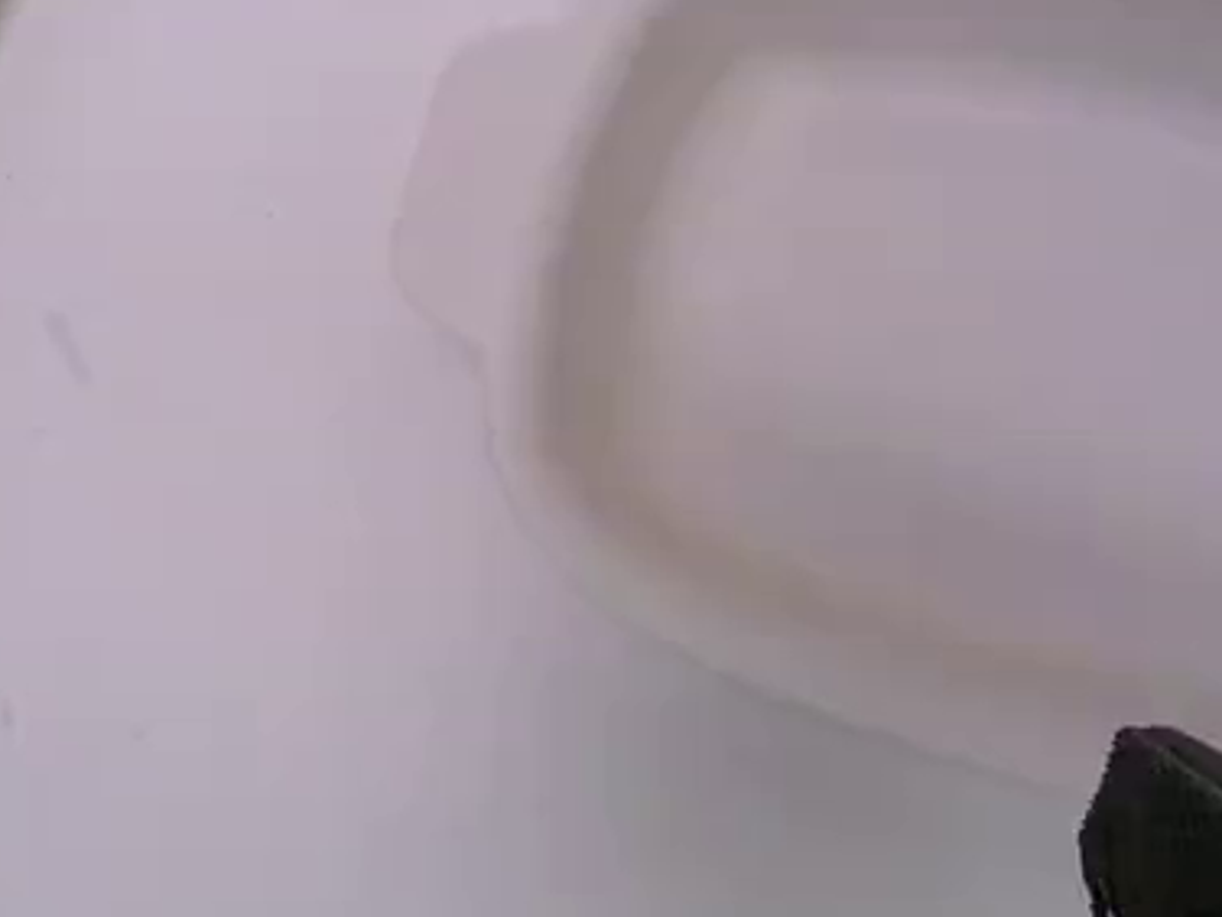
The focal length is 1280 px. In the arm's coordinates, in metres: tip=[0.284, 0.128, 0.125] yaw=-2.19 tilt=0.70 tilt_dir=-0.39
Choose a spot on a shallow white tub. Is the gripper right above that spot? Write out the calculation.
Shallow white tub: at (1031, 333)
Spot straight below the gripper: (642, 704)
Offset right in the picture ≈ 0.077 m
Offset up in the picture ≈ 0.069 m
Picture right, in the arm's axes = (cos(yaw), sin(yaw)) = (cos(-2.19), sin(-2.19)) = (-0.580, -0.814)
Picture up, in the arm's axes = (-sin(yaw), cos(yaw)) = (0.814, -0.580)
Move = offset right × picture right + offset up × picture up = 0.077 × (-0.580, -0.814) + 0.069 × (0.814, -0.580) = (0.012, -0.103) m
Goal = tip + move = (0.284, 0.128) + (0.012, -0.103) = (0.296, 0.025) m
Distance to move = √(0.012² + (-0.103)²) = 0.104 m
Lined up (within 0.02 m)? 0.104 ≥ 0.02, so no
